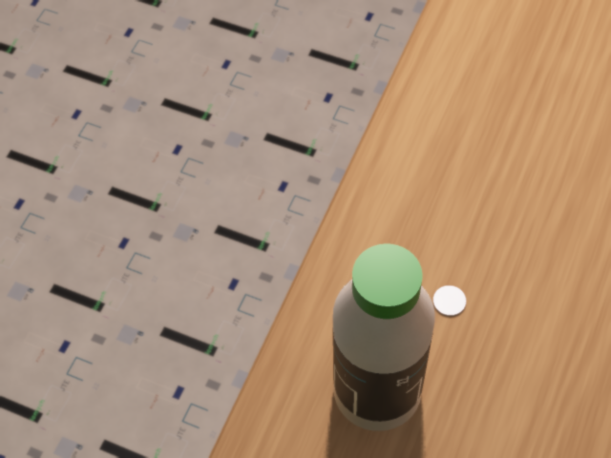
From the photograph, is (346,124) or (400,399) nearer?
(400,399)

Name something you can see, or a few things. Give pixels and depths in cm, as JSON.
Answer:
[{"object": "coin", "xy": [449, 301], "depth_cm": 60.4}]

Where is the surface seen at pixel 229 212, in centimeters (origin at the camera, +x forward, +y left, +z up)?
(144.5, 10.1, 2.2)

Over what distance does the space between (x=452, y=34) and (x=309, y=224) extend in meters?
0.748

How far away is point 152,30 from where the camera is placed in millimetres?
1602

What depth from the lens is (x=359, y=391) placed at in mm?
528

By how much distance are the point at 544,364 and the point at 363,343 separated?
0.146 meters

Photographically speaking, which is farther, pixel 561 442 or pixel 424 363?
pixel 561 442

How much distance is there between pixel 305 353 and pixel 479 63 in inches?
8.87

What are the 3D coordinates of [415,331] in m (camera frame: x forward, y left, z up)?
(0.484, -0.049, -0.046)

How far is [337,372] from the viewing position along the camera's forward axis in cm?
53.7

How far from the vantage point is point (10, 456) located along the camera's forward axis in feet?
4.224

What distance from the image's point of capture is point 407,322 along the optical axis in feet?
1.565

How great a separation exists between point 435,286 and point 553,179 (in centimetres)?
10.1

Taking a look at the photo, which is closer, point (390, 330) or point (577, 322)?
point (390, 330)

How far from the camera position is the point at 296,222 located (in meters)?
1.434

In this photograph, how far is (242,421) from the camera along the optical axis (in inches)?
22.65

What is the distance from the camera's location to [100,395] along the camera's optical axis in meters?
1.322
